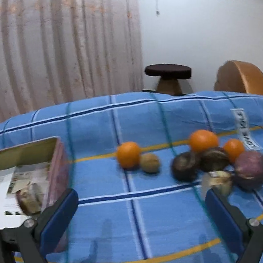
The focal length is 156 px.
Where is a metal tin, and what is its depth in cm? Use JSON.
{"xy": [18, 149], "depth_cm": 19.5}
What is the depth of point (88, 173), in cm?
20.9
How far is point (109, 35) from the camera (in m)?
1.407
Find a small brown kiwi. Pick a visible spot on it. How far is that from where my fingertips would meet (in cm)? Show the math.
Where the fingertips would meet: pixel (140, 186), depth ~ 13.1 cm
Small brown kiwi: pixel (150, 162), depth ~ 19.7 cm
Ahead = object depth - fingertip depth = 19.7 - 13.1 = 6.6 cm
Right of the fingertips ~ 1.2 cm
Down from the fingertips ~ -1.3 cm
Straight-line distance = sqrt(ahead**2 + right**2 + down**2) = sqrt(6.6**2 + 1.2**2 + (-1.3)**2) = 6.8 cm
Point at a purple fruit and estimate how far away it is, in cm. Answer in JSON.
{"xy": [250, 170], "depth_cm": 14.6}
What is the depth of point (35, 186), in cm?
14.8
